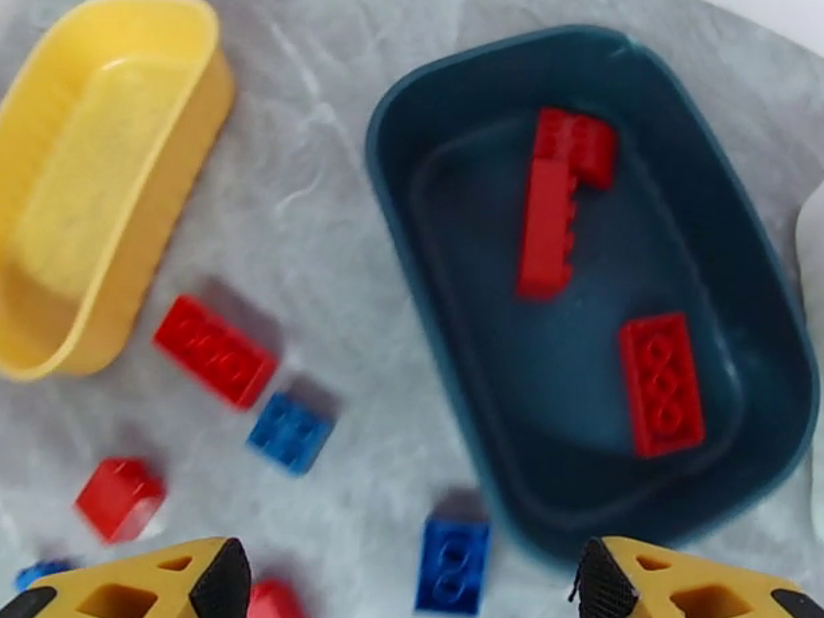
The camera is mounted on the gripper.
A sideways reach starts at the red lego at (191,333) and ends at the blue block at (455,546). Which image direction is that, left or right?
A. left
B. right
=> B. right
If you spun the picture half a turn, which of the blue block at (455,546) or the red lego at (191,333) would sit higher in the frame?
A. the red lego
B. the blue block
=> B. the blue block
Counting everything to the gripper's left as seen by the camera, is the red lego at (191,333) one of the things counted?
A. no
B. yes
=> B. yes
